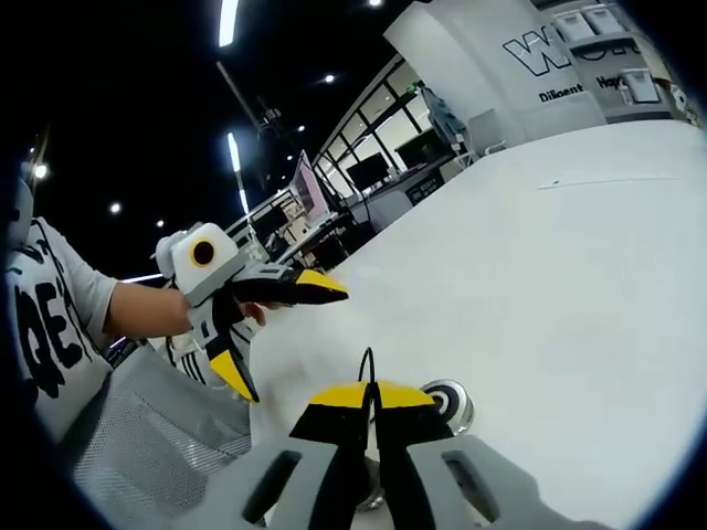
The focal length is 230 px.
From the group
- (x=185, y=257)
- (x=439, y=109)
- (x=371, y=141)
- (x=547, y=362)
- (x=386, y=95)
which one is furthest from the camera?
(x=371, y=141)

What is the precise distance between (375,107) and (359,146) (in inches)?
37.93

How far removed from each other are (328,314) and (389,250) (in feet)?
0.662

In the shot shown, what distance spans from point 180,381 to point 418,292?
1.153ft

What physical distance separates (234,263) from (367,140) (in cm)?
445.3

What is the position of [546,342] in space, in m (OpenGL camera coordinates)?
(0.128, -0.050, -0.121)

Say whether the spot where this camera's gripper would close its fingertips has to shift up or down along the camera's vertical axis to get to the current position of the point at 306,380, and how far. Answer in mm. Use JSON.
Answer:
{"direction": "down", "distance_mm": 72}

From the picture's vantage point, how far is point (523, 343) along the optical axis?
0.444ft

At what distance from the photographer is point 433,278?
295mm

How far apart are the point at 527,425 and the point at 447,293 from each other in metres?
0.176

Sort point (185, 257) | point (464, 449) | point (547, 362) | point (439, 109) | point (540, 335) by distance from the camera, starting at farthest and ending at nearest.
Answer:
point (439, 109) → point (185, 257) → point (540, 335) → point (547, 362) → point (464, 449)

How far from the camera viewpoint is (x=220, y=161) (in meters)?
2.920

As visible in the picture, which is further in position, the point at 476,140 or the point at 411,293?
the point at 476,140

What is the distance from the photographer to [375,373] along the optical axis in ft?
0.681

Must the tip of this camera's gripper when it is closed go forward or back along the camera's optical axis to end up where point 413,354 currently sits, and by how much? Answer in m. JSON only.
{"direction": "forward", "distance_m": 0.075}

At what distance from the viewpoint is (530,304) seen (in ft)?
0.521

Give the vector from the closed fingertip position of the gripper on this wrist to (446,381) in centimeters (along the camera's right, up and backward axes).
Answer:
(5.0, -1.0, -0.8)

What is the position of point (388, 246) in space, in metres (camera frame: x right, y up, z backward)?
(0.057, 0.056, -0.532)

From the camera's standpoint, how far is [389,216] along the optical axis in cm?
233.8

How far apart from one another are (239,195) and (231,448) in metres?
4.966

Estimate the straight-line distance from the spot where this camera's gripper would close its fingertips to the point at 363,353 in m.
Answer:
0.124

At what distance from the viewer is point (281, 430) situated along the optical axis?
196 millimetres

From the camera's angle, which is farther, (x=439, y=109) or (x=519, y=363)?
(x=439, y=109)

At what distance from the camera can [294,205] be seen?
4645 millimetres

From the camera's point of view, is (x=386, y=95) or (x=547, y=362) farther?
(x=386, y=95)

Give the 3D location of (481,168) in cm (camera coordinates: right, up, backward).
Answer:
(42.1, 36.8, -70.5)

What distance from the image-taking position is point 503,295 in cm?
19.0
